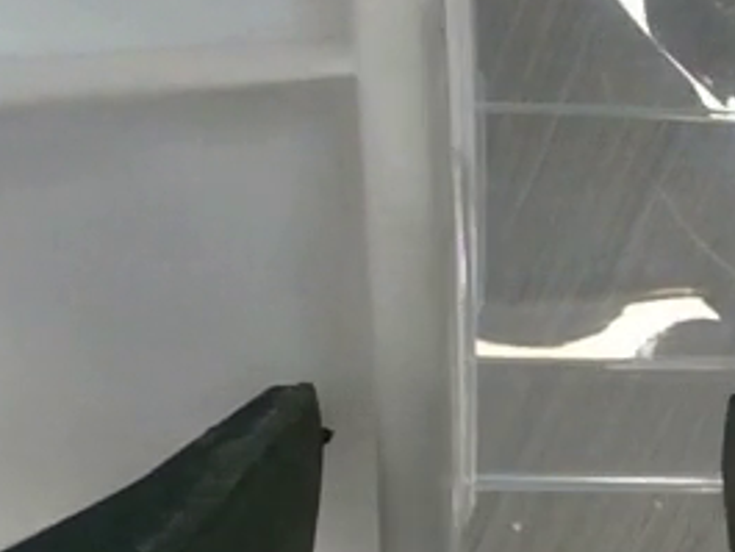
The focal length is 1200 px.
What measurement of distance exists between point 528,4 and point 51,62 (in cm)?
22.1

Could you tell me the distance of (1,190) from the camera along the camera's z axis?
0.494ft

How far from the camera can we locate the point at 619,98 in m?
0.340

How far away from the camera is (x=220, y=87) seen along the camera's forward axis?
13.4 centimetres

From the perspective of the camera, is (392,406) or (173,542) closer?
(173,542)

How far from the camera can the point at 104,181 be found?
5.82 inches

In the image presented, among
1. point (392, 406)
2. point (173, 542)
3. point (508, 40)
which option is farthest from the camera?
point (508, 40)

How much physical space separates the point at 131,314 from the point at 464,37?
0.666ft

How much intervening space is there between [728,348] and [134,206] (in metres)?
0.252

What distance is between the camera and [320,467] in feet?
0.498

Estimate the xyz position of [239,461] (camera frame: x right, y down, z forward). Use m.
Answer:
(-0.012, 0.018, 0.118)

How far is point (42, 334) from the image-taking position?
15.5 centimetres

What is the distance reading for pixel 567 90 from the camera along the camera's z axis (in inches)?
13.44

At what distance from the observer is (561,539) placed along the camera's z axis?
0.382 metres

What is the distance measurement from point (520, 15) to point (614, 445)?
0.136 metres

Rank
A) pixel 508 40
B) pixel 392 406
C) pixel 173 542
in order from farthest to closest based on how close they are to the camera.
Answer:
pixel 508 40 → pixel 392 406 → pixel 173 542

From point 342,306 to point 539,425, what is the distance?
24.1cm

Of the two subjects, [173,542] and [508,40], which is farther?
[508,40]

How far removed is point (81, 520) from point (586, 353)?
275mm

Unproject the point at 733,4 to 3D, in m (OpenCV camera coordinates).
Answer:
(0.104, -0.077, 0.329)

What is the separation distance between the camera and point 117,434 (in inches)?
6.23

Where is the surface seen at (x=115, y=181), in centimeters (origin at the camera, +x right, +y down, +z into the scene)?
(-2.9, -1.1, 14.8)
